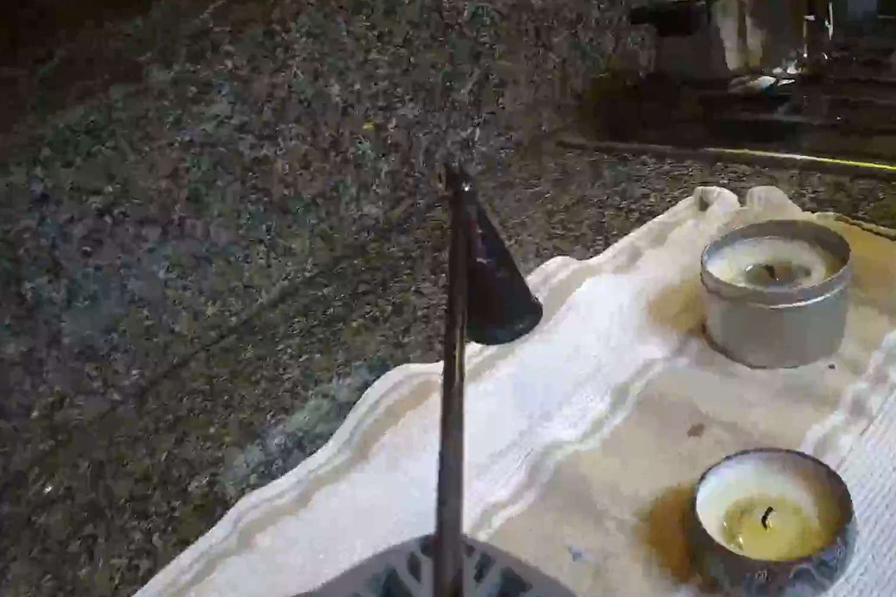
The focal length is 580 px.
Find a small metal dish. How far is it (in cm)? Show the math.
Location: (753, 581)
Edges: (685, 527), (856, 527)
Size in the image = 856 - 685 = 171 px
Physical size ≈ 6.1 cm
Distance = focal length * physical size / size in the image = 580 * 6.1 / 171 = 20.7 cm
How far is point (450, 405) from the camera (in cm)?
14.2
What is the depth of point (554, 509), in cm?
28.3
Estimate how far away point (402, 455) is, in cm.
34.3
